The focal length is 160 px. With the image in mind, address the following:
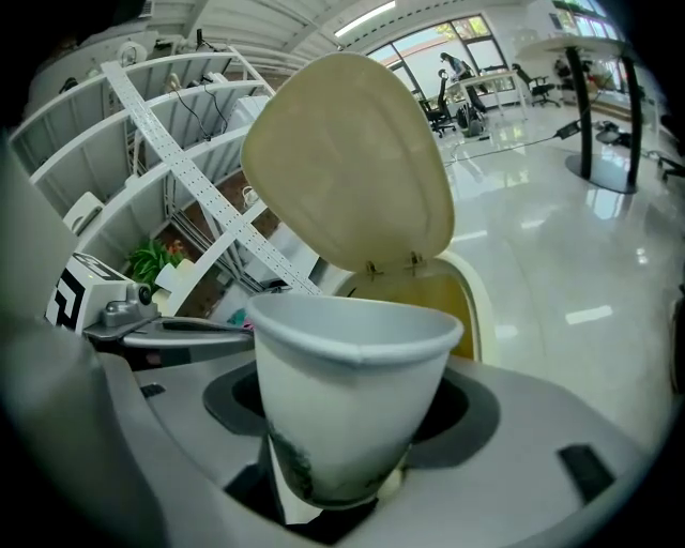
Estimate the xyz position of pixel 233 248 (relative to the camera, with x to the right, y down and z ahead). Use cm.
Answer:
(-67.7, -14.0, 87.6)

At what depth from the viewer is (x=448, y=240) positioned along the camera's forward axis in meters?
0.158

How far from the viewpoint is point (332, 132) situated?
0.354 ft

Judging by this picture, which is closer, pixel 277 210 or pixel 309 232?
pixel 277 210

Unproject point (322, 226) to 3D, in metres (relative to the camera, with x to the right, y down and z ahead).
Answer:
(-0.027, -0.057, 0.199)

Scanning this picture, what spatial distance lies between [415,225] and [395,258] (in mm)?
61

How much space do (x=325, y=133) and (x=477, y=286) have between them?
0.203 meters

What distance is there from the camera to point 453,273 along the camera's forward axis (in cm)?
16.9

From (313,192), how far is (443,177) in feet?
0.413

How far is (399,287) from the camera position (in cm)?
23.3

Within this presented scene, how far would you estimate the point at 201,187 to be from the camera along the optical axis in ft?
1.639

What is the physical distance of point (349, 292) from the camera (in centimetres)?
26.4

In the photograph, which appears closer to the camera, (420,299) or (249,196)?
(420,299)

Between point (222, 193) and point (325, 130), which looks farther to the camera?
point (222, 193)

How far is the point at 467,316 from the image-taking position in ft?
0.474

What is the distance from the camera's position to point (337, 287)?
0.874 ft

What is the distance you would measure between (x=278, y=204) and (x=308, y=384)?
7.42 inches
